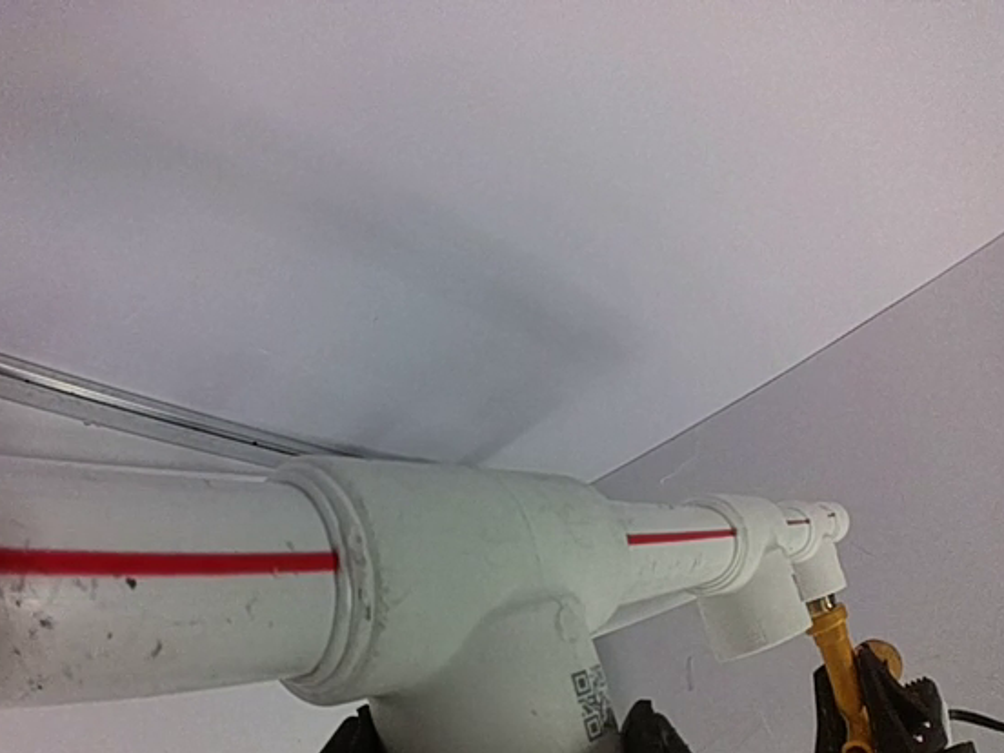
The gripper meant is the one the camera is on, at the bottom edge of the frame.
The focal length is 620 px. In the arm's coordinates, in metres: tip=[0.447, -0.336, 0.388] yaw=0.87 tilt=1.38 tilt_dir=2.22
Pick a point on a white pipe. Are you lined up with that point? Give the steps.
White pipe: at (99, 582)
Spot straight below the gripper: (512, 738)
Gap right in the picture ≈ -0.068 m
Gap up in the picture ≈ -0.008 m (measured in the arm's xy plane; from this camera angle, the point appears above the landing spot)
Picture right, in the arm's axes = (cos(yaw), sin(yaw)) = (cos(0.87), sin(0.87)) = (0.645, 0.764)
Picture up, in the arm's axes = (-sin(yaw), cos(yaw)) = (-0.764, 0.645)
Move = gap right × picture right + gap up × picture up = -0.068 × (0.645, 0.764) + (-0.008) × (-0.764, 0.645) = (-0.038, -0.057) m
Goal = tip + move = (0.447, -0.336) + (-0.038, -0.057) = (0.409, -0.393) m
Distance to move = √((-0.038)² + (-0.057)²) = 0.069 m
Lined up (within 0.02 m)? 0.069 ≥ 0.02, so no
